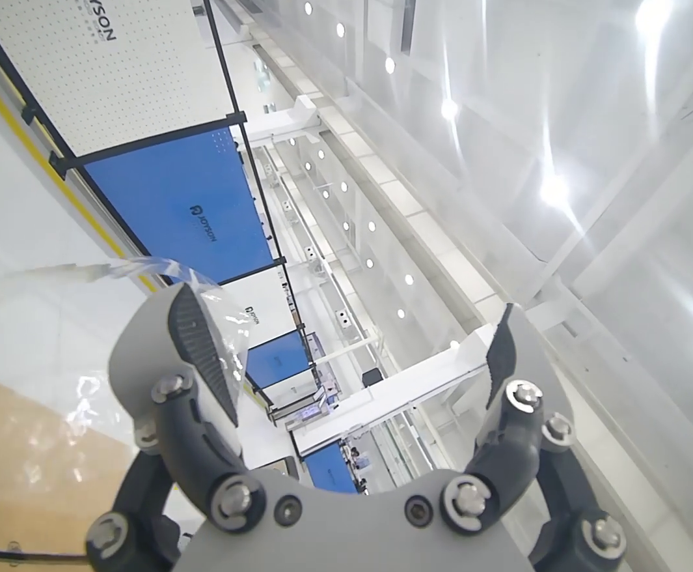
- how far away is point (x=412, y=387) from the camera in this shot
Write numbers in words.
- Seven hundred forty-one centimetres.
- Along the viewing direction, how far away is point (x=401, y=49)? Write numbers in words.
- Seven hundred eighty-one centimetres.
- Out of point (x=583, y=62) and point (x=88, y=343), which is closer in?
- Point (x=88, y=343).
